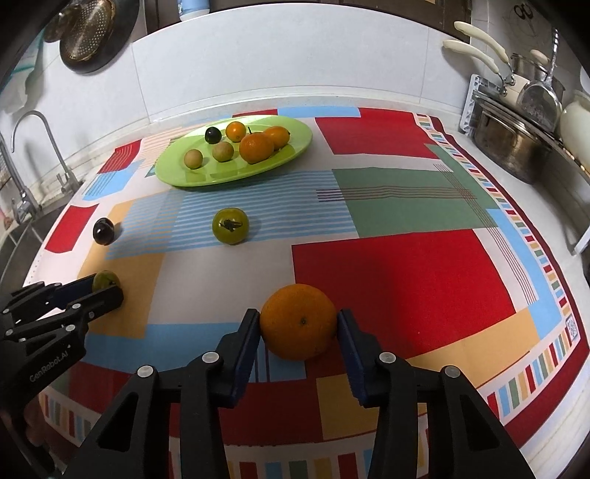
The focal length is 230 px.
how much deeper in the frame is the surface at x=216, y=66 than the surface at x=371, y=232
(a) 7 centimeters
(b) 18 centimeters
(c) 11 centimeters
c
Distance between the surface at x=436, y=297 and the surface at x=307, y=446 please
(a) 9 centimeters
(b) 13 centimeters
b
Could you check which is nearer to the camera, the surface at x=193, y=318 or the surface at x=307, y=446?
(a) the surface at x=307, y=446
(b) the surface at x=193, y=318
a
